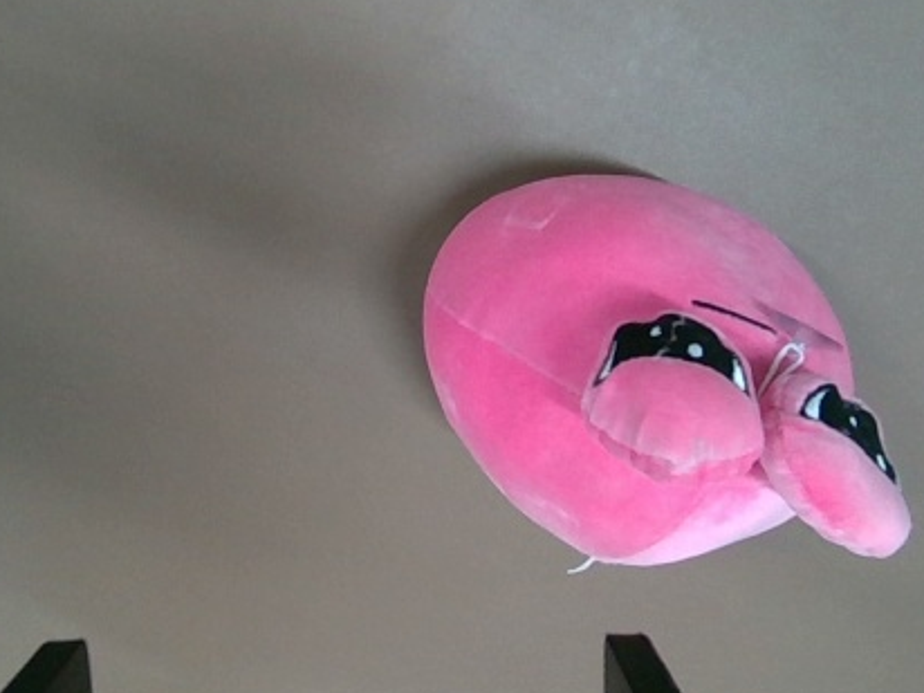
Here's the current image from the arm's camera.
planar fingertip move to the toy (millimetres):
right: 83, up: 40
the toy approach-axis distance ahead of gripper (millimetres):
107
